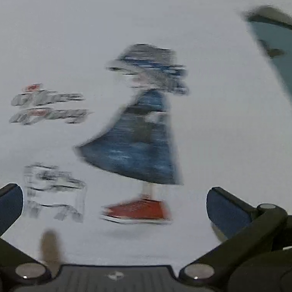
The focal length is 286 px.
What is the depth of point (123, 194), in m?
0.168
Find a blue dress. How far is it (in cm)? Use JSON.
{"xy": [144, 122], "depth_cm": 20.3}
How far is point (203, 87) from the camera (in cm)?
22.0
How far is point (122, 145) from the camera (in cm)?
19.3
